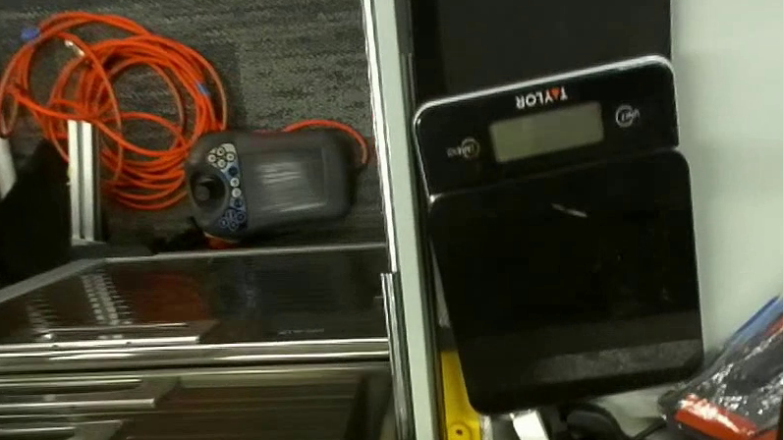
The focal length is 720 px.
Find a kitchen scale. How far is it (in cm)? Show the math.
Pixel: (556, 172)
Edges: (535, 79), (599, 395)
Size in the image = sqrt((599 - 535)^2 + (395 - 79)^2) = 322 px
Physical size ≈ 19.8 cm
Depth = focal length * physical size / size in the image = 720 * 19.8 / 322 = 44.3 cm
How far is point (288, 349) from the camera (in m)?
0.620
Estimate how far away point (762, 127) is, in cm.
43.0
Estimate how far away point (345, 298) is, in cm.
79.9
